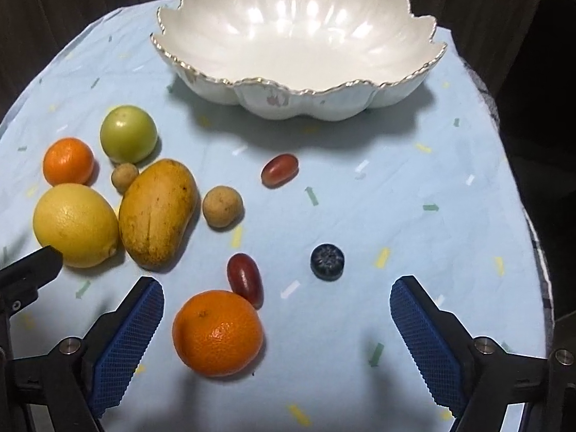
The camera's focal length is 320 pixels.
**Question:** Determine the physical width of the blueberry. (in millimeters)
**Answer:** 20 mm

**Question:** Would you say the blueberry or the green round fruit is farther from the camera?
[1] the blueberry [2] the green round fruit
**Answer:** [2]

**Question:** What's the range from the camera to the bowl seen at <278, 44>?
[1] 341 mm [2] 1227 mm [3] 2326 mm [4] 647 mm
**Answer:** [1]

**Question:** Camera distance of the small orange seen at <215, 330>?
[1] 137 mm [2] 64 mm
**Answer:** [1]

